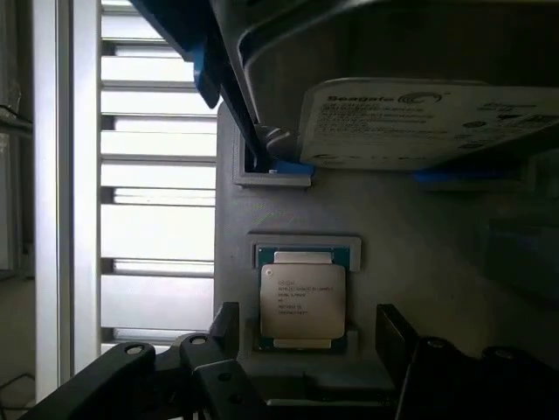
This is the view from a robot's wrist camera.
Say whether the cpu at pixel column 301, row 300 is located less than 30 cm from the camera that shot this. Yes or no?
Yes.

So how far away from us is the hard drive at pixel column 419, row 122 in this picture, in centimeters? Reply in plain English.
I'd say 8.4 cm.

The surface at column 14, row 365 or the surface at column 407, row 244: which one is farther away from the camera? Reply in plain English.
The surface at column 14, row 365, by depth.

Estimate the camera's range to the surface at column 516, row 291. Give it in centimeters. Reply in plain English.
Roughly 17.9 cm.

Tell me the distance from the camera to the surface at column 153, row 101. Give it in centimeters. Reply in plain English.
18.7 cm, roughly.

